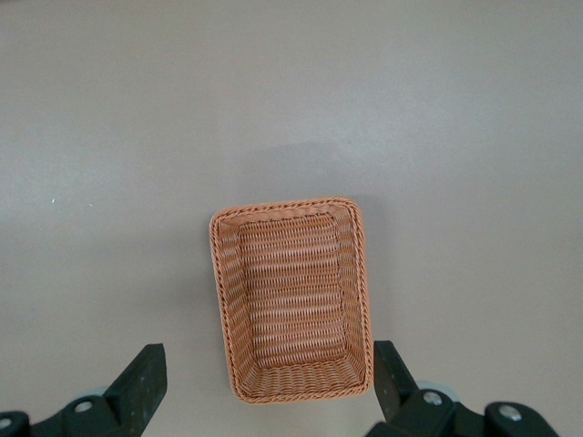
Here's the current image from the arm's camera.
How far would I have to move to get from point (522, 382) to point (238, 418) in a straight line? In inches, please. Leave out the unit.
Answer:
20.8
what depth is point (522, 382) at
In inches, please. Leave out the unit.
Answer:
25.0
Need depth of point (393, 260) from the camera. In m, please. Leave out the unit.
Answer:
0.619
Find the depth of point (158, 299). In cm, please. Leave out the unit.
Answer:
64.7
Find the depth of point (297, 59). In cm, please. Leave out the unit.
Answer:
58.4
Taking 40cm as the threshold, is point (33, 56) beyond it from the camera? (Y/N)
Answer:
Y
